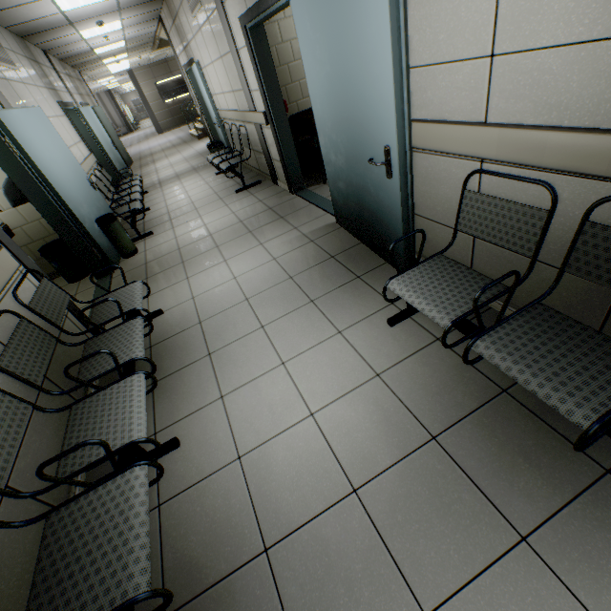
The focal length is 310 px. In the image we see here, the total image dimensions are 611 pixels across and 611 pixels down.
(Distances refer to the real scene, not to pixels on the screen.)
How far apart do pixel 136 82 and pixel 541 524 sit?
2364cm

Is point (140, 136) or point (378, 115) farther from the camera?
point (140, 136)

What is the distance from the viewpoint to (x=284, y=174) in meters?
5.00

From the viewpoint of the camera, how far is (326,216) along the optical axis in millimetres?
4035

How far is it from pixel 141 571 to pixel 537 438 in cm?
181

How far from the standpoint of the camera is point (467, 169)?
187cm

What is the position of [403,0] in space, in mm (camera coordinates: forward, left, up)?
(1541, -494, 1539)

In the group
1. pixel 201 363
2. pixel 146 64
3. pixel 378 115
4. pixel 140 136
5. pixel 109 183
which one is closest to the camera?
pixel 378 115

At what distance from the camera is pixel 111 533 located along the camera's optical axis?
1.23 metres

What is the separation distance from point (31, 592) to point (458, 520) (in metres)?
1.72

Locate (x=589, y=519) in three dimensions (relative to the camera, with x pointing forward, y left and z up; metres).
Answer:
(1.25, -1.16, -0.87)

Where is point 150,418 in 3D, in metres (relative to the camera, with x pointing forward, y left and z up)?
(2.23, 1.13, -0.83)

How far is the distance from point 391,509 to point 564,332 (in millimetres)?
1138

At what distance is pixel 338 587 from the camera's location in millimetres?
1287

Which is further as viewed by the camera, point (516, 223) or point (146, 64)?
point (146, 64)

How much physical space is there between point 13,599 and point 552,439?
99.8 inches

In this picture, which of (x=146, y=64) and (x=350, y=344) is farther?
(x=146, y=64)

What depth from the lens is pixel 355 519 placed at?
4.76 feet

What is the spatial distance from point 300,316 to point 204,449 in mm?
1240

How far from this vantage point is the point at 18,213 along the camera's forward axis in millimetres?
4305

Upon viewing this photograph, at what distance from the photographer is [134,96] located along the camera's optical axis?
40.2 meters

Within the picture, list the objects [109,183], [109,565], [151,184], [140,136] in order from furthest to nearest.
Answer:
[140,136] > [151,184] > [109,183] > [109,565]

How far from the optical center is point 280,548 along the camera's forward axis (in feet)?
4.73
